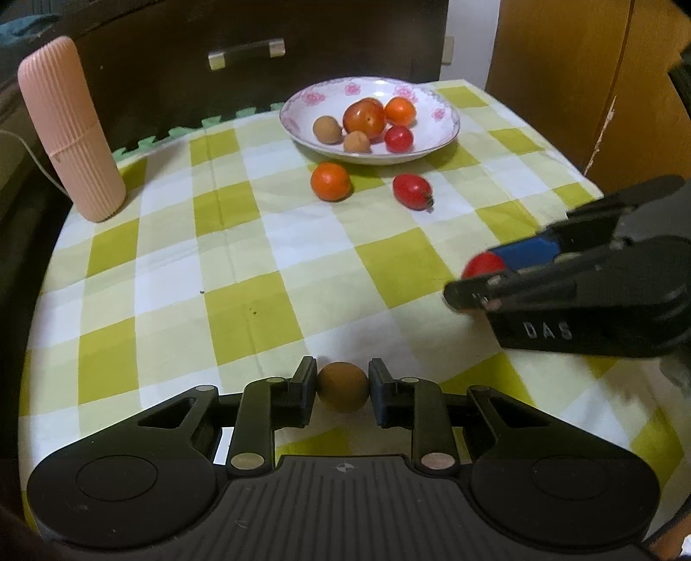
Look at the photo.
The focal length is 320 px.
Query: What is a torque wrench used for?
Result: It tightens bolts and nuts to a set torque.
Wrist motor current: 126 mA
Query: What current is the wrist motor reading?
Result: 126 mA
Query: Who's farther from the camera here, the green-checked tablecloth seen at <242, 268> or the metal handle seen at <247, 52>?
Result: metal handle
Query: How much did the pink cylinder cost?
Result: I can't tell its price from the photo.
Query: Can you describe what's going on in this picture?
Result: A black gripper is at a small round brown item on a checked tablecloth, with a bowl of fruit, a pink cylinder and a second black gripper also in view.
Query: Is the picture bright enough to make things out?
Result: Yes, the table and the things on it are lit well enough to see clearly.
